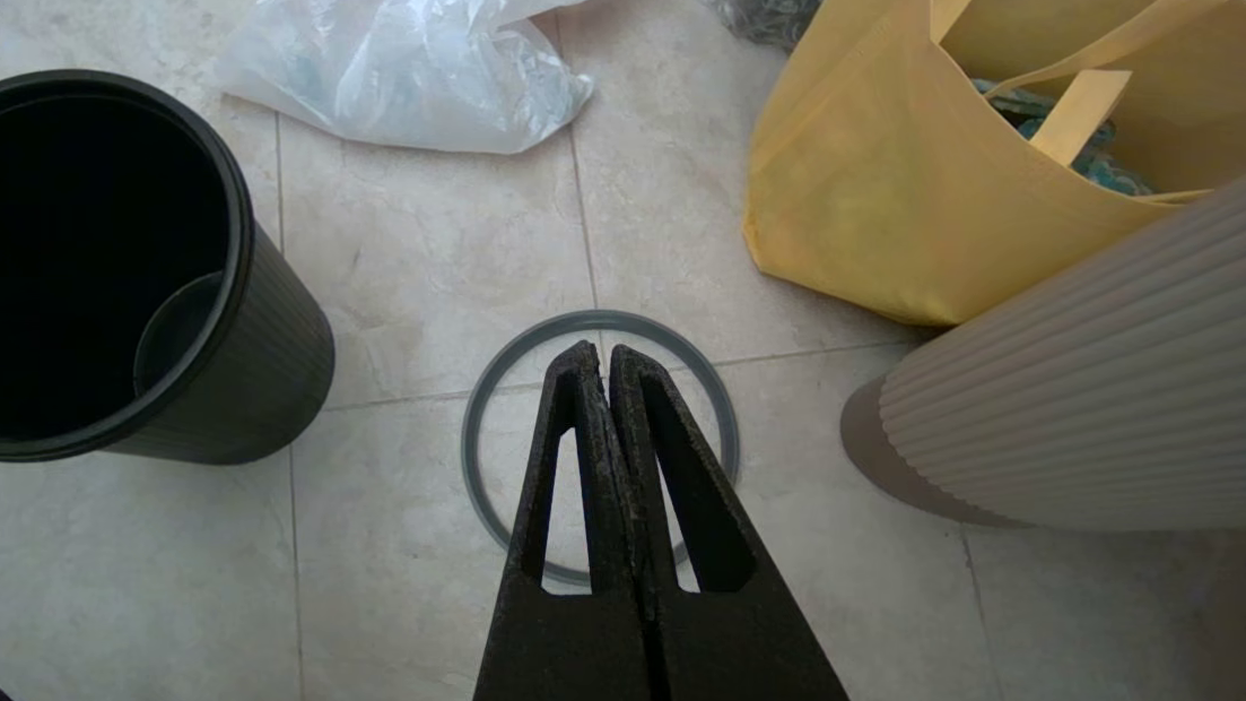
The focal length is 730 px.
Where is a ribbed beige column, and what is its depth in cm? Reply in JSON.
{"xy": [1075, 415], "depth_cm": 40.0}
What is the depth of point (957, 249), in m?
0.499
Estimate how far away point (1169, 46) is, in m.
0.419
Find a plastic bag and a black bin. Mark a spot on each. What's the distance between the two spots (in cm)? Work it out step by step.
Plastic bag: pixel (418, 68), depth ≈ 66.5 cm
Black bin: pixel (77, 311), depth ≈ 62.3 cm
Gap across the image ≈ 36.9 cm
Depth gap = 66.5 - 62.3 = 4.2 cm
Straight-line distance = √(gap across the image² + depth gap²) = √(36.9² + 4.2²) = 37.1 cm
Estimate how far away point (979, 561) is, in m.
0.650
